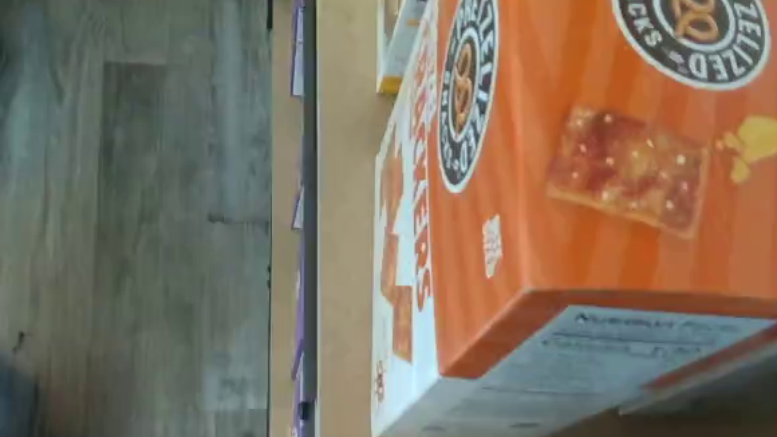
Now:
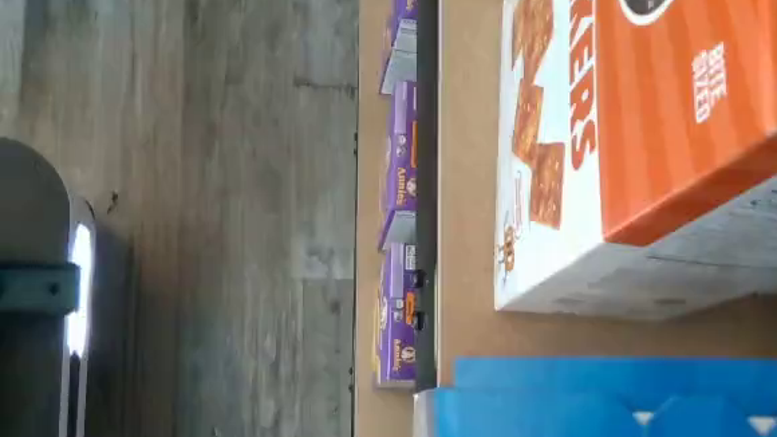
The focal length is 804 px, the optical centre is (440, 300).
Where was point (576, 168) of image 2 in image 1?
[420, 309]
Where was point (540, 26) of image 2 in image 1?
[396, 183]
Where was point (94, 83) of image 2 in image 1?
[5, 224]
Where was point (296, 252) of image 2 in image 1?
[209, 384]
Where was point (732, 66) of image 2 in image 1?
[504, 234]
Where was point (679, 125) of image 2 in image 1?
[477, 279]
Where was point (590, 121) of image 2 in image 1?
[426, 269]
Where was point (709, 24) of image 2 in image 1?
[490, 199]
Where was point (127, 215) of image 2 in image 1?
[34, 353]
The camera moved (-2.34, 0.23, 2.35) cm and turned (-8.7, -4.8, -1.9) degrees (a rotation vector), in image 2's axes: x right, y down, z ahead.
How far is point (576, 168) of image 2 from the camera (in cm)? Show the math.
Match in image 1: (420, 309)
Lens distortion: small
Without the rotation = (420, 309) rotated by (8.7, 4.8, 1.9) degrees = (489, 186)
Disparity in x = 489 - 576 = -87 px
Pixels from centre = 489 - 440 = 49 px
Depth = (focal length × move right - pixels from centre × move ahead) / disparity = (804 × (-2.34) - 49 × 2.35) / (-87) = (-1881.36 - 115.15) / (-87) = -1996.51 / (-87) = 22.9 cm
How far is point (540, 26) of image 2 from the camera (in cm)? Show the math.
Match in image 1: (396, 183)
Lens distortion: small
Without the rotation = (396, 183) rotated by (8.7, 4.8, 1.9) degrees = (469, 54)
Disparity in x = 469 - 540 = -71 px
Pixels from centre = 469 - 440 = 29 px
Depth = (focal length × move right - pixels from centre × move ahead) / disparity = (804 × (-2.34) - 29 × 2.35) / (-71) = (-1881.36 - 68.15) / (-71) = -1949.51 / (-71) = 27.5 cm
